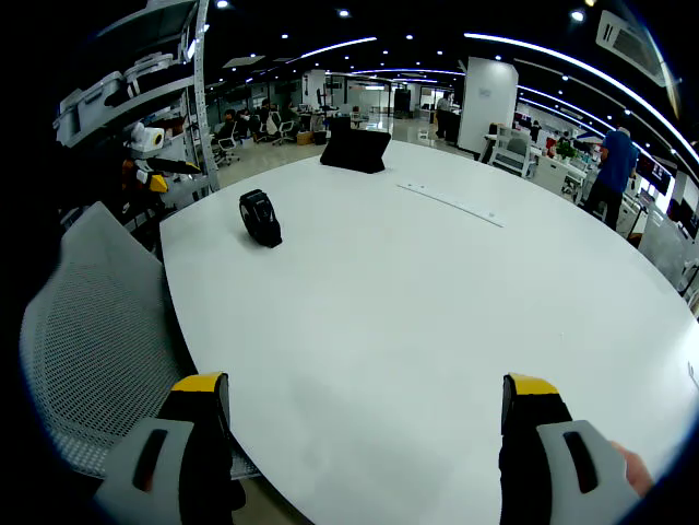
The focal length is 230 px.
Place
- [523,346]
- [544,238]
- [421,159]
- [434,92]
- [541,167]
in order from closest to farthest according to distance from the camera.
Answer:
[523,346]
[544,238]
[421,159]
[541,167]
[434,92]

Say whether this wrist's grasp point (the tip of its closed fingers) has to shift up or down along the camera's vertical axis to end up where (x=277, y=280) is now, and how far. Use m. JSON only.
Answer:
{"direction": "up", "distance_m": 0.044}

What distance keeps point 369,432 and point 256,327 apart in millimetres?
181

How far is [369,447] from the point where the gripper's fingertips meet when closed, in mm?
108

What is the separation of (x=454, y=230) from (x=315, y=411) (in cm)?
39.9

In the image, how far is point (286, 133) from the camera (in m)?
4.545

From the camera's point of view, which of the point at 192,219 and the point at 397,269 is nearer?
the point at 397,269

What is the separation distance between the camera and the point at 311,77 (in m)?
4.732

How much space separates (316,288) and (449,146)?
5.784 metres

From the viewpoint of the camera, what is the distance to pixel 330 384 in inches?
8.41

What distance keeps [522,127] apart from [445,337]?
21.605 feet

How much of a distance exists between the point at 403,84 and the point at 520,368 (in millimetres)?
7300

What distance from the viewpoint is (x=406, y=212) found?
478mm

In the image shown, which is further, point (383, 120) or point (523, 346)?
point (383, 120)

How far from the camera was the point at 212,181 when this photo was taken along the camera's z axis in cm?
95.4

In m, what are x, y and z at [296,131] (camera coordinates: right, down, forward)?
(-1.419, -3.150, 4.540)

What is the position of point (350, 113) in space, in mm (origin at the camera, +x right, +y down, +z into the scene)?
(-203, -3873, 4847)

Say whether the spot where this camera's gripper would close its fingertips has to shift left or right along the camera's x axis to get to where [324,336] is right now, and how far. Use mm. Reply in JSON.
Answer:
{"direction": "left", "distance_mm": 42}

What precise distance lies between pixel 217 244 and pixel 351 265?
0.275 meters

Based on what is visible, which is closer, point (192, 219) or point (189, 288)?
point (189, 288)

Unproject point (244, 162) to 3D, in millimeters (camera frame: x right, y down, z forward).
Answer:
(-2161, -2013, 3682)

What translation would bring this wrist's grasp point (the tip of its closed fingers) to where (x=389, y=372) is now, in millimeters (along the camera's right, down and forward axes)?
(29, 47, 99)

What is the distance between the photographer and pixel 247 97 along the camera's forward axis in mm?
4326

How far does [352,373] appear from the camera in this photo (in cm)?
22.3

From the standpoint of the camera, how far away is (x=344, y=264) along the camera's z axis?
352 millimetres

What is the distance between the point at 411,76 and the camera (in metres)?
4.747

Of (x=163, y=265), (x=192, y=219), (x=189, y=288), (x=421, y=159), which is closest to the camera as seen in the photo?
(x=189, y=288)
